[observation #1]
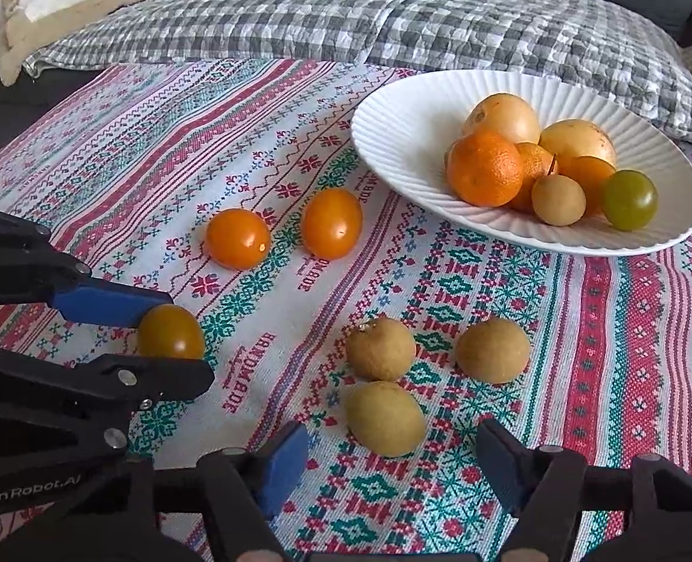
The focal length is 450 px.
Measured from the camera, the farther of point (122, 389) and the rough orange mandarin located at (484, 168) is the rough orange mandarin located at (484, 168).
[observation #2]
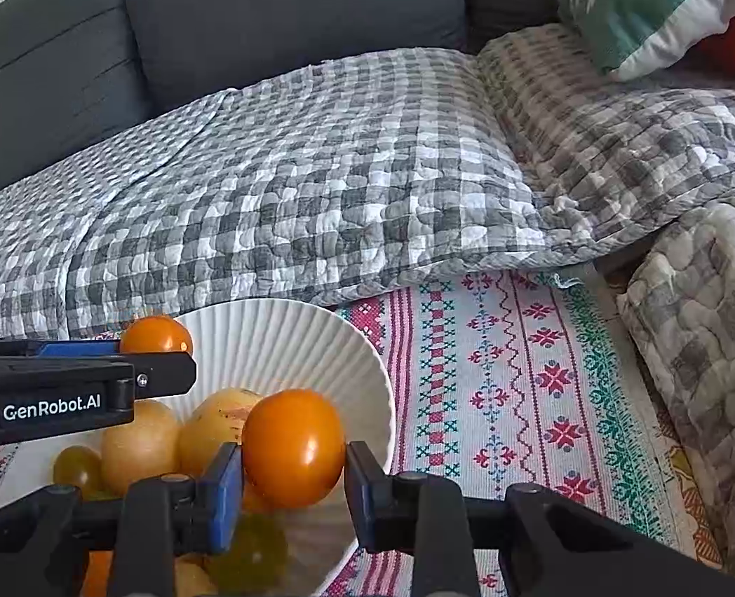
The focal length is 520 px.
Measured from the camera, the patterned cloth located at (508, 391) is 9 inches away.
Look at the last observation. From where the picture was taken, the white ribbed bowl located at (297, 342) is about 10 inches away.
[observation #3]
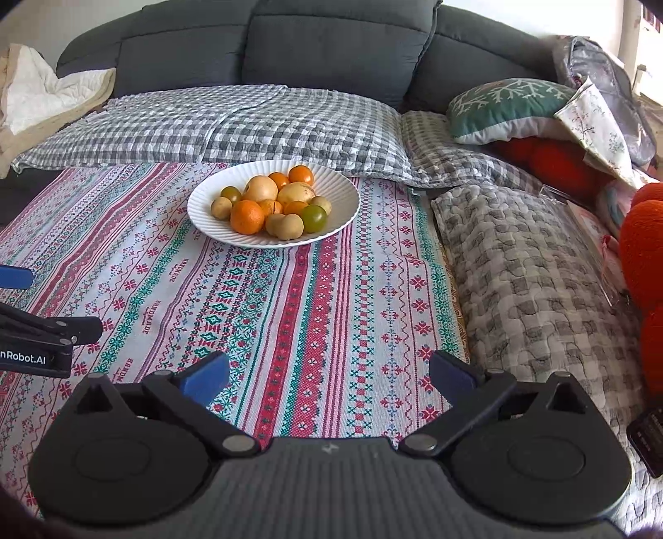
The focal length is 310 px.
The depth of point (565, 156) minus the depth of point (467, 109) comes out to -3 inches.
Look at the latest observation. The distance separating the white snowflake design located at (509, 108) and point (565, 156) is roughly 5 inches.
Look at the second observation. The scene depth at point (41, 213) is 20 inches.
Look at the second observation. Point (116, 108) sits 32 inches from the camera.
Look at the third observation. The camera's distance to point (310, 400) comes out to 9 inches.
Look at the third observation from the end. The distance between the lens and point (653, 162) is 9 inches.
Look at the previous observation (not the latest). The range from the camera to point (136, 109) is 33 inches.
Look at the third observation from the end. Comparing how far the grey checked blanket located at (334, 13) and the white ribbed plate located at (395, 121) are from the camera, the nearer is the white ribbed plate.
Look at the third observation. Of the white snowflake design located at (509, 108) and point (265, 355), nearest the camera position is point (265, 355).
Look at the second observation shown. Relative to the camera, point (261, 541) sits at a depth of 6 inches.
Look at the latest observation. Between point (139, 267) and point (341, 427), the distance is 11 inches.
